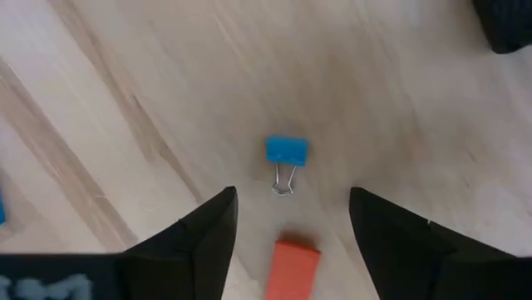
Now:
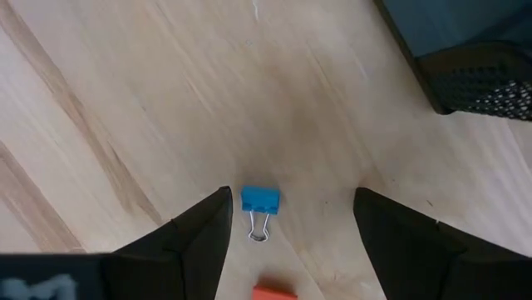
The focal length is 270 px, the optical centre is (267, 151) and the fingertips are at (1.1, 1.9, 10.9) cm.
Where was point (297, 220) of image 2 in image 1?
[325, 173]
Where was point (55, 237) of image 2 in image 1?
[80, 186]
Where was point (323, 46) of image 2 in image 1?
out of view
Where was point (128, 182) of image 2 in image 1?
[150, 131]
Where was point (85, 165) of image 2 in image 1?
[107, 113]
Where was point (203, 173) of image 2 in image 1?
[227, 122]
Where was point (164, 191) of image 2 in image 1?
[187, 141]
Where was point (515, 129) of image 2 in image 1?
out of view
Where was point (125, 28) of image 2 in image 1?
out of view
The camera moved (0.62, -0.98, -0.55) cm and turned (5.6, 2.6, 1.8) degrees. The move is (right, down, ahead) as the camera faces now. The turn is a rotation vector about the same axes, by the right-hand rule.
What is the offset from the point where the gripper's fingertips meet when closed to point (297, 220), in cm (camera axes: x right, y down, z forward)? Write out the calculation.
Same point in image 1: (325, 173)
Lens distortion: small
Without the rotation = (325, 173) rotated by (-5.6, -2.6, -1.8) degrees = (314, 198)
Shift in y = 198 - 220 = -22 px
Pixels from centre = 198 - 151 = 47 px
Depth = (focal length · move down - pixels from centre · move ahead) / shift = (270 · (-0.98) - 47 · (-0.55)) / (-22) = (-264.6 - (-25.85)) / (-22) = -238.75 / (-22) = 10.9 cm
Right of the camera = (x - centre x) · depth / focal length = (297 - 267) · 10.9 / 270 = 1.2 cm
Down from the camera = (y - centre y) · depth / focal length = (220 - 151) · 10.9 / 270 = 2.8 cm
From the fingertips = (right, down, depth) - fingertips = (1.2, 2.8, 10.9) - (1.1, 1.9, 10.9) = (0.1, 0.9, 0.0) cm
Would the fingertips close on that exact spot? yes
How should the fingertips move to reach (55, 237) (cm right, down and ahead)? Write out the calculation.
Same point in image 1: (80, 186)
Lens distortion: small
Without the rotation = (80, 186) rotated by (-5.6, -2.6, -1.8) degrees = (59, 221)
Shift in y = 221 - 237 = -16 px
Pixels from centre = 221 - 151 = 70 px
Depth = (focal length · move down - pixels from centre · move ahead) / shift = (270 · (-0.98) - 70 · (-0.55)) / (-16) = (-264.6 - (-38.5)) / (-16) = -226.1 / (-16) = 14.1 cm
Right of the camera ≈ -11.2 cm
Down from the camera ≈ 4.6 cm
From the fingertips = (right, down, depth) - fingertips = (-11.2, 4.6, 14.1) - (1.1, 1.9, 10.9) = (-12.3, 2.7, 3.2) cm
Would the fingertips close on that exact spot? no
